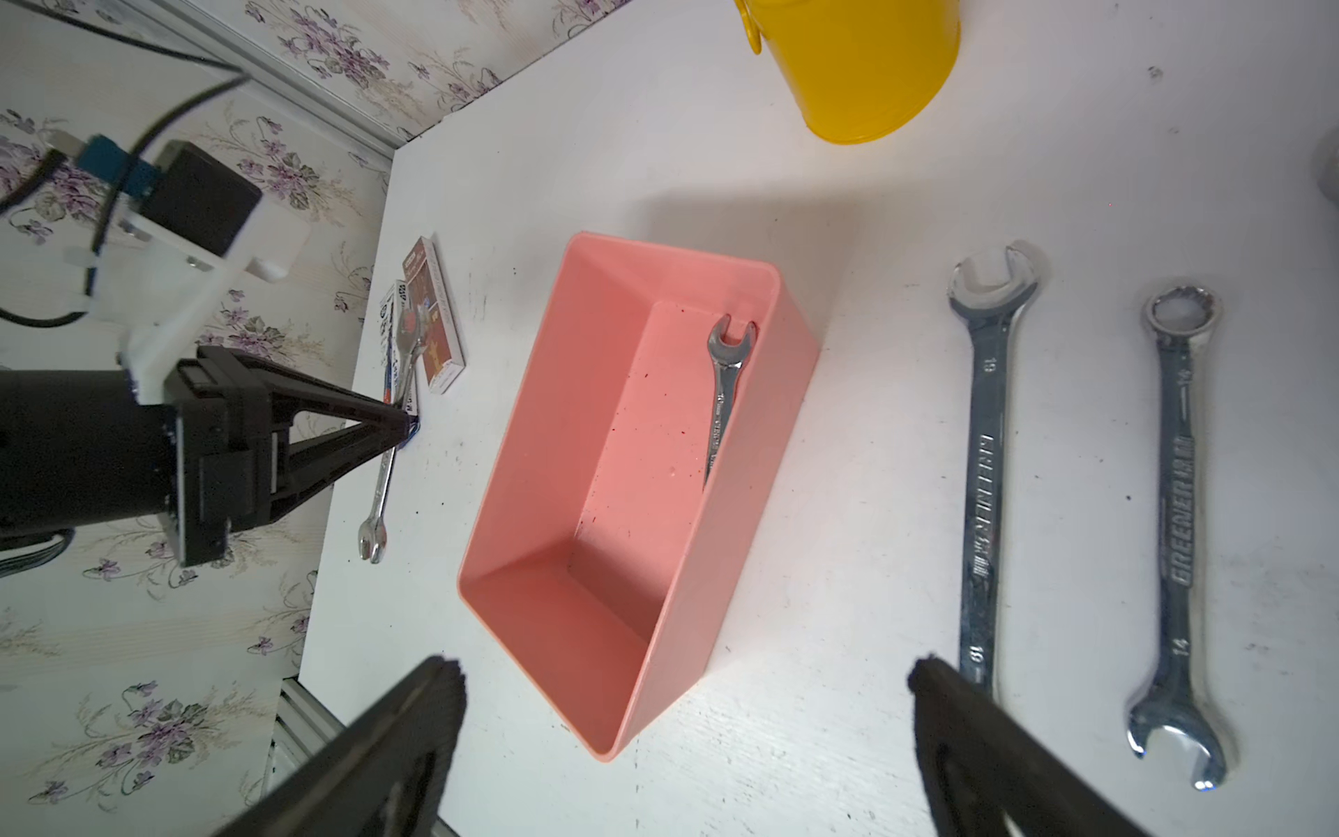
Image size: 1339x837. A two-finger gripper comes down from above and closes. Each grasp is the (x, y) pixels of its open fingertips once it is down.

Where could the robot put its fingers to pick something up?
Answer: [[693, 485], [770, 543]]

